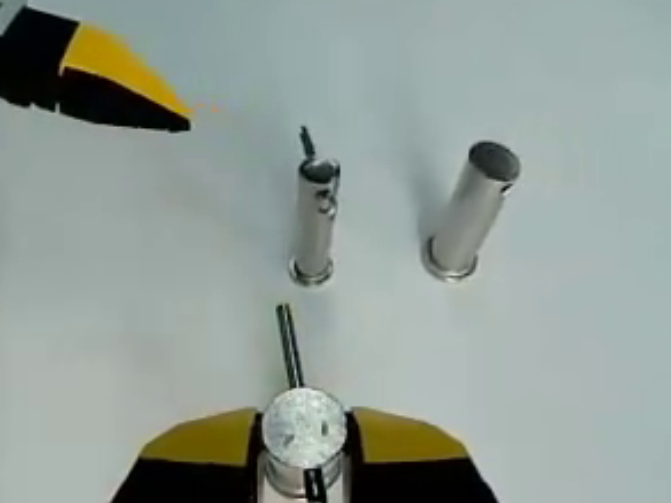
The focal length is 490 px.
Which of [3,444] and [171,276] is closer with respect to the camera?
[3,444]

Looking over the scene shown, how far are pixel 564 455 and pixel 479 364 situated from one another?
0.181ft

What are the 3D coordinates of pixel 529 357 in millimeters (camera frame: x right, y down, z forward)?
(83, 46, 193)

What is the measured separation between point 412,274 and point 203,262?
91 millimetres

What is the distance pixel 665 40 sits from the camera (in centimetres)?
38.6

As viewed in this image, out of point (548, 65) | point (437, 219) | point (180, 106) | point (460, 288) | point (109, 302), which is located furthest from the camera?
point (548, 65)

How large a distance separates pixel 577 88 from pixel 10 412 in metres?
0.385

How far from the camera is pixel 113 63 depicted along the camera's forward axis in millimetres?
130

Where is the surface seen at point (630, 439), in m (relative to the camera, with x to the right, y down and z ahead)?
(0.130, 0.085, 0.173)

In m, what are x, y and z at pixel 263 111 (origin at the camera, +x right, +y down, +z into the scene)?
(-0.040, -0.078, 0.262)

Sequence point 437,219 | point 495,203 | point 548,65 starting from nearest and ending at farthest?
point 495,203, point 437,219, point 548,65

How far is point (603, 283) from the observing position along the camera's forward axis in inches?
8.53

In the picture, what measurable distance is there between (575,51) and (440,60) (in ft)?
0.440

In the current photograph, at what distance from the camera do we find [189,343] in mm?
184

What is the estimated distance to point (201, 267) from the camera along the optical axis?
0.203m

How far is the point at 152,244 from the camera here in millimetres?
207

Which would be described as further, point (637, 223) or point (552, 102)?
point (552, 102)

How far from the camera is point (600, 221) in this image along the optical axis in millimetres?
238

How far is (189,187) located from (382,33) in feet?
0.611

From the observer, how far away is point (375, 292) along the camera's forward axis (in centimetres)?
20.5

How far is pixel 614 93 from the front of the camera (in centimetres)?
31.0

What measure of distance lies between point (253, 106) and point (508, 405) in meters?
0.202

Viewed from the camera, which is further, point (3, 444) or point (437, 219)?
point (437, 219)
